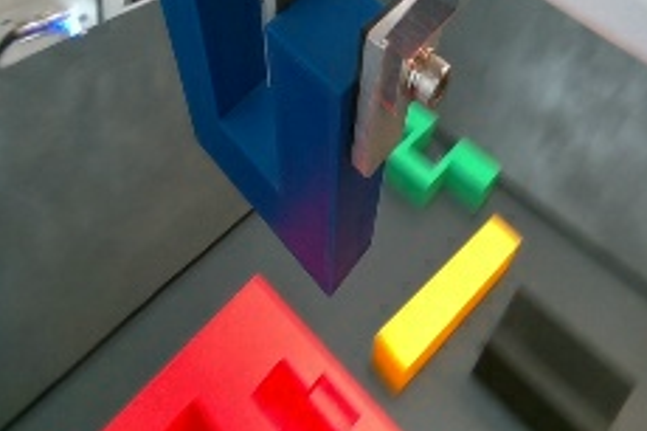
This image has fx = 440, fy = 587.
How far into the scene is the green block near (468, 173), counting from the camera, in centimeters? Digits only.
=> 57.0
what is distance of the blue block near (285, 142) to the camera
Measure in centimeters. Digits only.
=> 15.8
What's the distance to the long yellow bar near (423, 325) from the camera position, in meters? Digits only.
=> 0.428
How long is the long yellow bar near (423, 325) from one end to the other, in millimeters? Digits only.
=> 208
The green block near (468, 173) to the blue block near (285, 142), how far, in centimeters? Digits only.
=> 46.7
